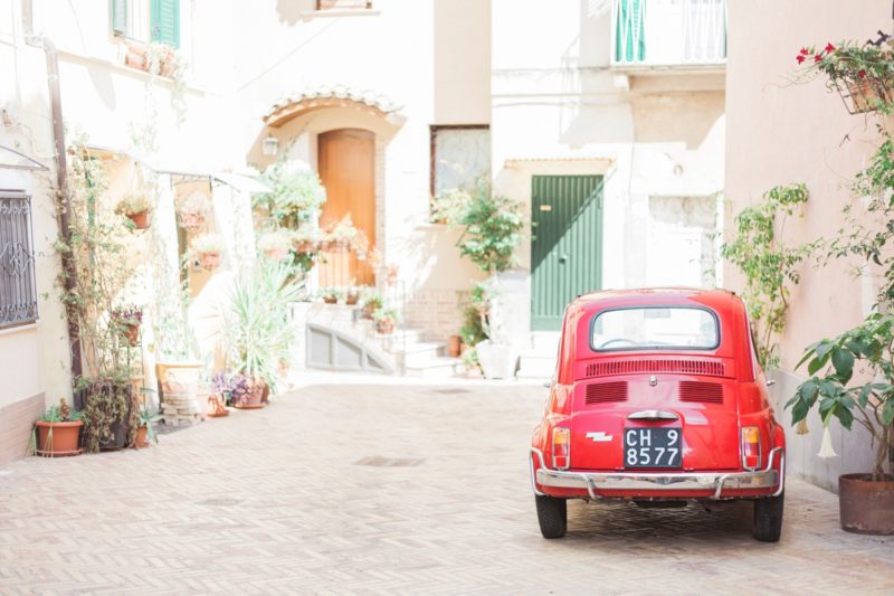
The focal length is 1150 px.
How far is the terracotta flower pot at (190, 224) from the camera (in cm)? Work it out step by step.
Endpoints: (177, 222), (204, 222)
Real span ≈ 33.4 cm
Span in pixels = 204 - 177 = 27 px
Depth = focal length * real span / span in pixels = 1150 * 33.4 / 27 = 1422.6 cm
